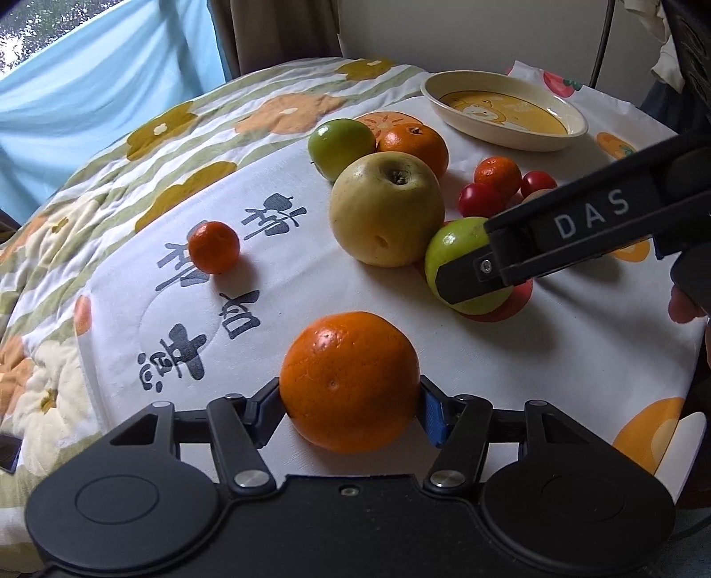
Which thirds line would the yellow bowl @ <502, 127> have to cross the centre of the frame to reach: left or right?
left
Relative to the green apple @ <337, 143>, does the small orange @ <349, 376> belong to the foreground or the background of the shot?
the foreground
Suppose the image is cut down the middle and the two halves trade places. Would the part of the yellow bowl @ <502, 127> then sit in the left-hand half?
yes
